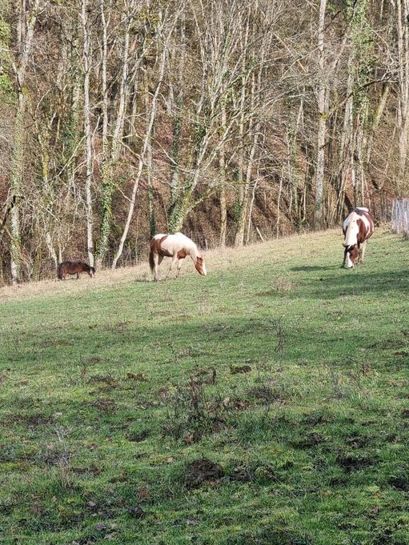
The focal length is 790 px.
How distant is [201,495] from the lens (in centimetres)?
665

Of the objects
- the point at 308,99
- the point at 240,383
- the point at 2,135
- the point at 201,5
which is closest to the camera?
the point at 240,383

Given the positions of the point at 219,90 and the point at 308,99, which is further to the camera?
the point at 308,99

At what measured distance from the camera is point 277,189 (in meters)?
46.1

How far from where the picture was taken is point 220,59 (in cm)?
3473

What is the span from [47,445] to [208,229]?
122ft

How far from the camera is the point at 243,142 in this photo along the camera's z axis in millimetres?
38236

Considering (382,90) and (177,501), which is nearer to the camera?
(177,501)

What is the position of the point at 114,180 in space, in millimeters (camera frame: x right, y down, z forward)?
(-4118, -4229, 36192)

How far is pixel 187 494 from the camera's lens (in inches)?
264

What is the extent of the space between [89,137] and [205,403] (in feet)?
83.7

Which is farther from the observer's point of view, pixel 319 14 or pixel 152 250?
pixel 319 14

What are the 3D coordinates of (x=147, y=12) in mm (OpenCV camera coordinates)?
(-2498, -11434, 34683)

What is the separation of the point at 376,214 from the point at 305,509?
38350 mm

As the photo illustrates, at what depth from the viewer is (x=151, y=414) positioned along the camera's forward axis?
29.6 feet

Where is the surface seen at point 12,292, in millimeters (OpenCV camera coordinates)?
(-6362, 663, 26061)

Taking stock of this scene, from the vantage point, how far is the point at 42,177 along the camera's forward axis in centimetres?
3576

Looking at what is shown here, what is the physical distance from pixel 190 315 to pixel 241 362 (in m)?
5.22

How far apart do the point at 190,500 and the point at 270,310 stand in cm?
939

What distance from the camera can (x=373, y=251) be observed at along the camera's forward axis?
26222 millimetres

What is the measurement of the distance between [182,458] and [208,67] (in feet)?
100

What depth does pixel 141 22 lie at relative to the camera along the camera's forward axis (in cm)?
3499

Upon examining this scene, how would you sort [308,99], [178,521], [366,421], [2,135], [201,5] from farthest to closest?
[308,99], [201,5], [2,135], [366,421], [178,521]
